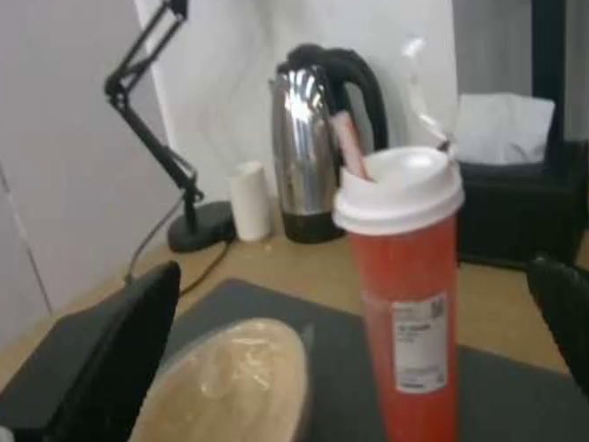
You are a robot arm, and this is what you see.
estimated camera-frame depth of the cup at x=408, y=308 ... 0.29 meters
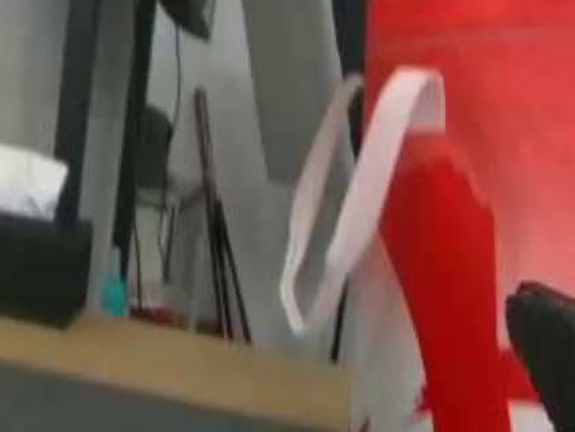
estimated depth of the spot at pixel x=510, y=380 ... 0.33 meters
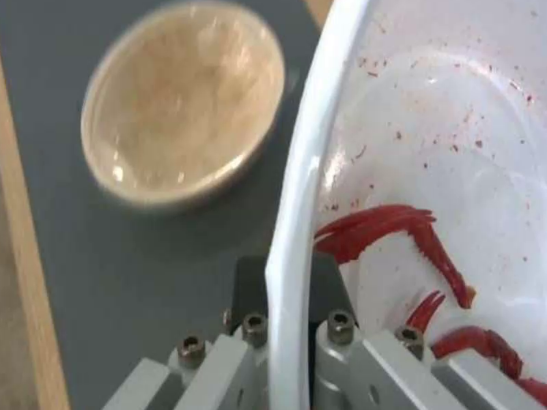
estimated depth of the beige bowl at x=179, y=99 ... 0.36 meters
